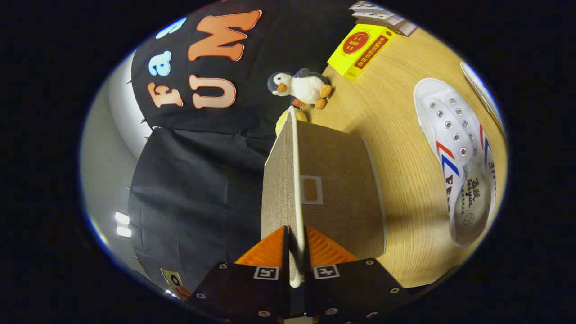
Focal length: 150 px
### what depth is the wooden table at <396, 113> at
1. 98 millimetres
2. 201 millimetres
2. 201 millimetres

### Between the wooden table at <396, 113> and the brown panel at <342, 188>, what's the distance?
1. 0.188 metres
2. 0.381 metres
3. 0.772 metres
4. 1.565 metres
1. 0.188 metres

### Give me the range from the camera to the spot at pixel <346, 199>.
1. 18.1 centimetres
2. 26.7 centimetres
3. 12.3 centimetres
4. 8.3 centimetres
1. 18.1 centimetres

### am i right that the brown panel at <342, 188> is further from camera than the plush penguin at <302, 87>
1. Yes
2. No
2. No

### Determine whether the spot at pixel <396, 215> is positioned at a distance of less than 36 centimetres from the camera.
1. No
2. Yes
2. Yes

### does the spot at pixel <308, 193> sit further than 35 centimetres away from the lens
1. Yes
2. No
2. No

